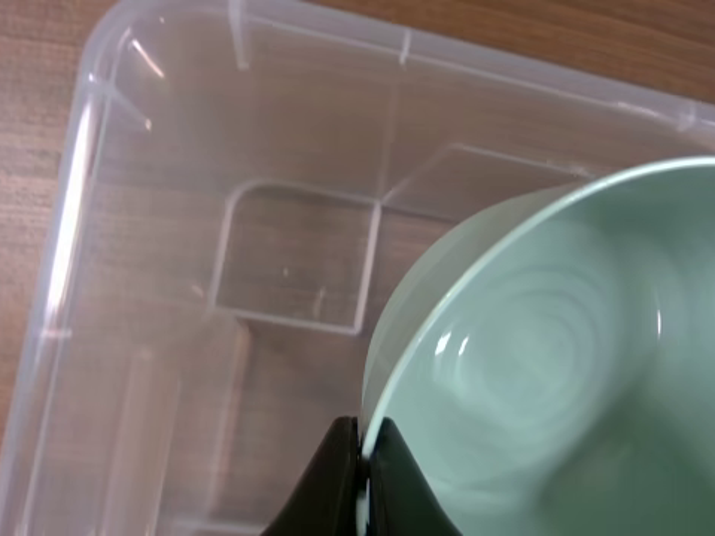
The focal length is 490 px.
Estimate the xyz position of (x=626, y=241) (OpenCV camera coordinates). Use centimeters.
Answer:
(6.6, -0.6, 11.7)

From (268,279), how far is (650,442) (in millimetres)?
175

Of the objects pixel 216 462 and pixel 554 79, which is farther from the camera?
pixel 216 462

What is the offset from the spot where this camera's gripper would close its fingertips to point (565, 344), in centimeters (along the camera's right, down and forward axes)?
(5.5, -1.3, 3.4)

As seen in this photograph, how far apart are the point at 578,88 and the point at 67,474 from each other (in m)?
0.166

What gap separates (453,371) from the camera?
12.8 centimetres

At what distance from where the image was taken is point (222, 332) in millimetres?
244

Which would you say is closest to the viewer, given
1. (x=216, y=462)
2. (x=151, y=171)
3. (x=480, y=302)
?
(x=480, y=302)

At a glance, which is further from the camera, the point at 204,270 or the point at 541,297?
the point at 204,270

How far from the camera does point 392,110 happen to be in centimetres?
14.6

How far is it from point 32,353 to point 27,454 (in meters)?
0.023

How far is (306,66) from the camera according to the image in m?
0.129

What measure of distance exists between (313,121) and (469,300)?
0.083m

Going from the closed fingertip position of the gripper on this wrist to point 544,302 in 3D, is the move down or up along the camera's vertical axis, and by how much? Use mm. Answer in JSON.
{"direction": "up", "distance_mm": 25}

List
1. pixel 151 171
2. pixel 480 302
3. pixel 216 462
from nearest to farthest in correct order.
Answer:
pixel 480 302
pixel 151 171
pixel 216 462

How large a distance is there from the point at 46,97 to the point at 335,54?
0.192 metres

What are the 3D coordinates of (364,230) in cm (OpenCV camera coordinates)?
(0.4, -2.0, 25.1)

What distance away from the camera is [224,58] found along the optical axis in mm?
128

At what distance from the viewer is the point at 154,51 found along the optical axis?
0.119 m

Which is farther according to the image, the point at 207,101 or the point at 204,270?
the point at 204,270

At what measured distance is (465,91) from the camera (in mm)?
130

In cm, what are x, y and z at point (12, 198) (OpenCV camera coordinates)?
(-16.7, -3.4, 23.7)

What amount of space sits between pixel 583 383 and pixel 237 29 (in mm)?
130

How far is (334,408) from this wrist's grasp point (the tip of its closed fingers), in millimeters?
156

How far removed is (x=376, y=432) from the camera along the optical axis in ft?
0.261

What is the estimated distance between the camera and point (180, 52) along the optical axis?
0.122m

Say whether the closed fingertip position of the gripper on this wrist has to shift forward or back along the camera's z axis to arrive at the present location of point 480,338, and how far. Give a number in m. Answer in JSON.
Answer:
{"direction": "forward", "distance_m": 0.032}
